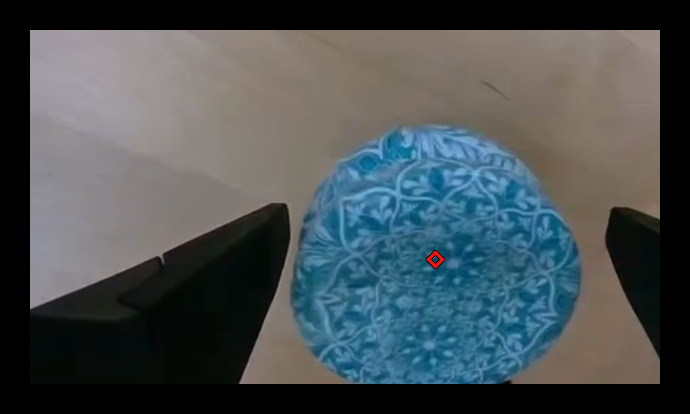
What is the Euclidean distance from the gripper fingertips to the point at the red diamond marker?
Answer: 0.9 inches
